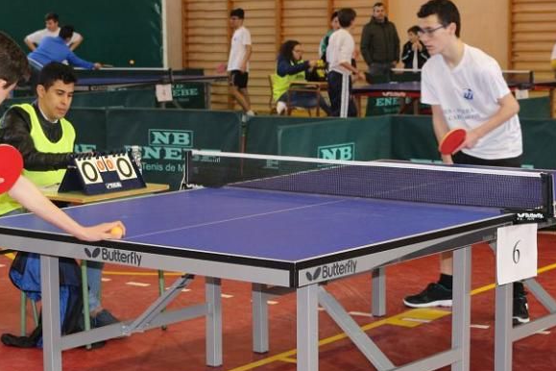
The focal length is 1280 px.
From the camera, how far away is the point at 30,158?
607 cm

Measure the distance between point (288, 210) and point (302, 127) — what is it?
411 centimetres

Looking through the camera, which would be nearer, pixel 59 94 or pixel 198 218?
pixel 198 218

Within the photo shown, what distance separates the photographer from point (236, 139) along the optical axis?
9950mm

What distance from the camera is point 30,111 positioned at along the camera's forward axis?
243 inches

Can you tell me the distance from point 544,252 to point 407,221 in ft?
12.8

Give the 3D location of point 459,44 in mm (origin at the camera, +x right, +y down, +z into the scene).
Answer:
(879, -682, 6252)

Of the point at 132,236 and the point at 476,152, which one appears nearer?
the point at 132,236

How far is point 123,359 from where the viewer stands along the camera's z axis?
5879 mm

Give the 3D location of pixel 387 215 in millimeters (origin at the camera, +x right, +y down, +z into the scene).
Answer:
(425, 118, 4982)

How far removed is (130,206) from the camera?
17.7ft

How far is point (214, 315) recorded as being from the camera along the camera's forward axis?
5806mm

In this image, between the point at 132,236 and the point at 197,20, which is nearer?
the point at 132,236

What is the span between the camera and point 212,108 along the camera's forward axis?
61.9 feet

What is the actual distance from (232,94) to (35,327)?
38.0 ft

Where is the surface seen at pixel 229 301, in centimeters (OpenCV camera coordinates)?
(-27, 64, 709)

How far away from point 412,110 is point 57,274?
9.68m

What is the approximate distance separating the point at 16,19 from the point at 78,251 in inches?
536

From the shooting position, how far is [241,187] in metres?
5.88

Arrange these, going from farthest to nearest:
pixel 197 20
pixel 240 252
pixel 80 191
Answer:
pixel 197 20
pixel 80 191
pixel 240 252

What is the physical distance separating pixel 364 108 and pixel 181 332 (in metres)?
10.8

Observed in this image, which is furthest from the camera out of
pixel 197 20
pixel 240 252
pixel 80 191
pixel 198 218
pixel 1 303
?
pixel 197 20

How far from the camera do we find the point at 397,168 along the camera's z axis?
249 inches
